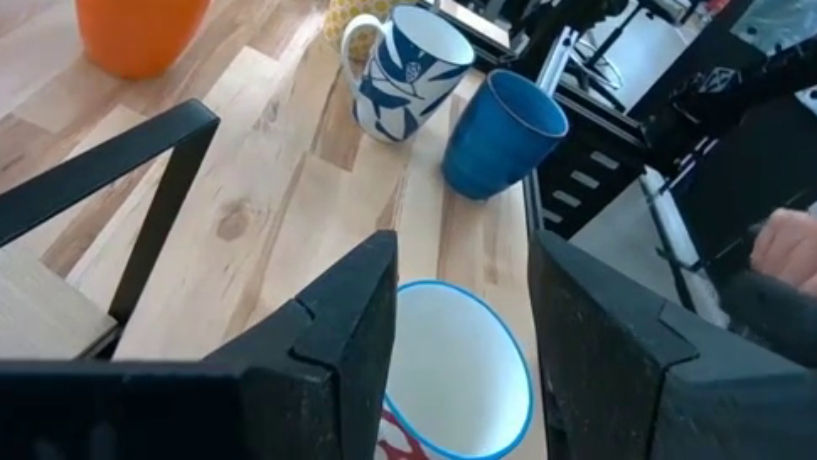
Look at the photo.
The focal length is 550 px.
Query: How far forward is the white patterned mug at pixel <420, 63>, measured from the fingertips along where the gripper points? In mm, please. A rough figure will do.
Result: 358 millimetres.
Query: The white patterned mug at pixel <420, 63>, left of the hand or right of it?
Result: Left.
